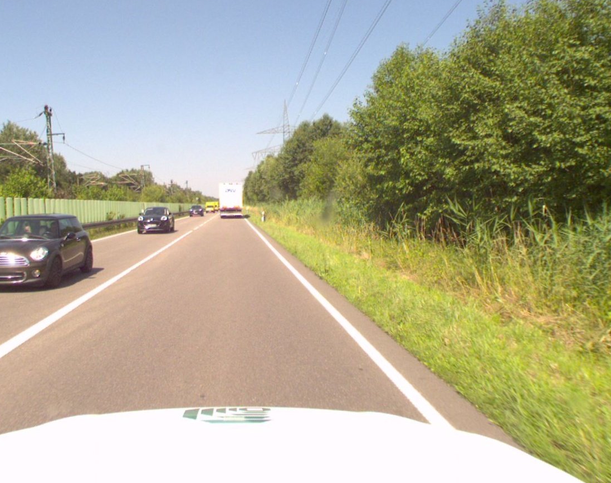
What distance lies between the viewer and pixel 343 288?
954 cm

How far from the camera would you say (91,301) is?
27.6ft

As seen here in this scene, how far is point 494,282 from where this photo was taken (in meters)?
8.79

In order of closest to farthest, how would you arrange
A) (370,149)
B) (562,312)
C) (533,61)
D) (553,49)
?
(562,312), (553,49), (533,61), (370,149)

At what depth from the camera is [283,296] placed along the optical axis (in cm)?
917

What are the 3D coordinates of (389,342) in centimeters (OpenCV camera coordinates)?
(85, 108, 623)

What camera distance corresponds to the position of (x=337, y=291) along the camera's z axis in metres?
9.66

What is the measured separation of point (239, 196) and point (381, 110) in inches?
1627

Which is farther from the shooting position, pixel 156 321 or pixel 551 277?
pixel 551 277

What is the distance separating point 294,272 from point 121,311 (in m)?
5.17

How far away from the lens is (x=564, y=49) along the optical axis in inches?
426

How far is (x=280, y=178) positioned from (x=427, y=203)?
37.5 m

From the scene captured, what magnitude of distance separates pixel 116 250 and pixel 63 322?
39.9 feet

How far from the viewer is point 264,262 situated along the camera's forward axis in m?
14.6

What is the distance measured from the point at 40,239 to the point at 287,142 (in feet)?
135

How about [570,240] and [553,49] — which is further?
[553,49]

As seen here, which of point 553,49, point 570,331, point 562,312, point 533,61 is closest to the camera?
point 570,331

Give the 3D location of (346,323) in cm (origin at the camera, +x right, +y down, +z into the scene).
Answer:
(45, 101, 709)

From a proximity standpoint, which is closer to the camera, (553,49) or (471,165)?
(553,49)

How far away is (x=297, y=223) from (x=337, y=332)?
25.7 m

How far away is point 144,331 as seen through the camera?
6515 mm

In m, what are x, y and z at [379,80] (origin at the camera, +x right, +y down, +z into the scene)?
(2.90, -6.63, 22.78)

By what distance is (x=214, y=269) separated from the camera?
1290 cm
